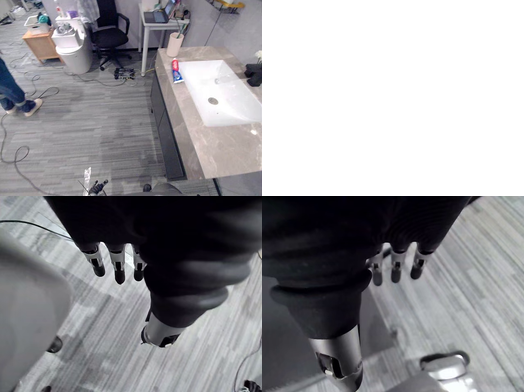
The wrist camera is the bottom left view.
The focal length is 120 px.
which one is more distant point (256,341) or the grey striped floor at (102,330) point (256,341)
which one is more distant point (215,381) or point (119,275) point (215,381)
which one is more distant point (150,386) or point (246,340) point (246,340)
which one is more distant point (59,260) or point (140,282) point (140,282)
